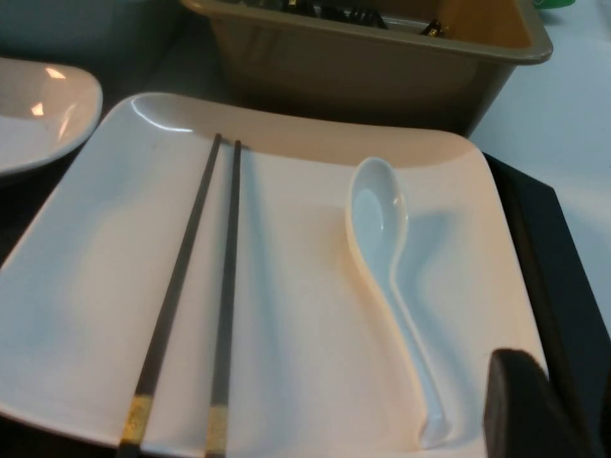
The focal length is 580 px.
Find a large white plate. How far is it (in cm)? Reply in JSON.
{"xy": [299, 255], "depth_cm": 30.5}
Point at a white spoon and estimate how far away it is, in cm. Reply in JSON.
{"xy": [378, 217], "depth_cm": 33.7}
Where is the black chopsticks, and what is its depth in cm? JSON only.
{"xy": [177, 280], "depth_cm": 28.0}
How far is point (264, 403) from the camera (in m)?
0.238
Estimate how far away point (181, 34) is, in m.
0.468
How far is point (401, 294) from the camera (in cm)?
29.5
